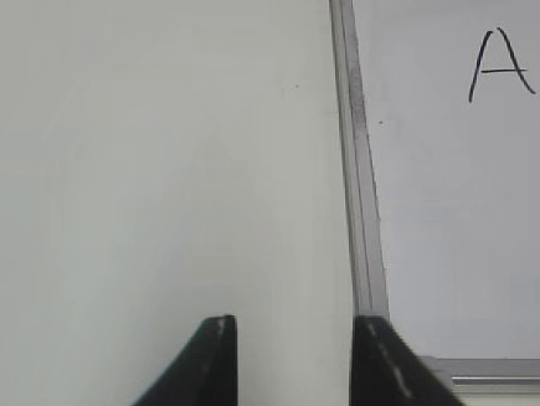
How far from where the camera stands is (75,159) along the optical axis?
454mm

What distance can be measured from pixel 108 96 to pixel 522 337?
350mm

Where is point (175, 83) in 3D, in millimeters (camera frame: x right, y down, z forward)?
(-77, -98, 502)

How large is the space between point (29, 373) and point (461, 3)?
1.515 feet

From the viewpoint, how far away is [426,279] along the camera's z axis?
1.257 feet

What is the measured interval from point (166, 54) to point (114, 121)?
86 millimetres

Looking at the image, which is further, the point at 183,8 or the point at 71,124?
the point at 183,8

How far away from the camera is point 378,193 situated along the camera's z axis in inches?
16.75

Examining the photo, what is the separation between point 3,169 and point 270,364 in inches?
9.71

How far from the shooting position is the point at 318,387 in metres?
0.346

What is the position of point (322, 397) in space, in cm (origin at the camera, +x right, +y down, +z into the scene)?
(2.9, 10.9, 34.2)

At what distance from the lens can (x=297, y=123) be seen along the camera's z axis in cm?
47.2

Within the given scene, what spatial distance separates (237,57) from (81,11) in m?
0.160

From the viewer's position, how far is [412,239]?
15.81 inches

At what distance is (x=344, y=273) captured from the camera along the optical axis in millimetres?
390

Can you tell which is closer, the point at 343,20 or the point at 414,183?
the point at 414,183

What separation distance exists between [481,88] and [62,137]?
0.328 metres

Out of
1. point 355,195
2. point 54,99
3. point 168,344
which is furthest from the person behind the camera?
point 54,99

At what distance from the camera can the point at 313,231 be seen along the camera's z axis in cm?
41.0

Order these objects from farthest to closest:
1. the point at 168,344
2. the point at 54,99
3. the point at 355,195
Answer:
the point at 54,99 > the point at 355,195 > the point at 168,344

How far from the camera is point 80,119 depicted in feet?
1.569

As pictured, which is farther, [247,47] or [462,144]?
[247,47]

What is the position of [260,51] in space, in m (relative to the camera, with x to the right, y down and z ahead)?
(-0.009, -0.130, 0.524)
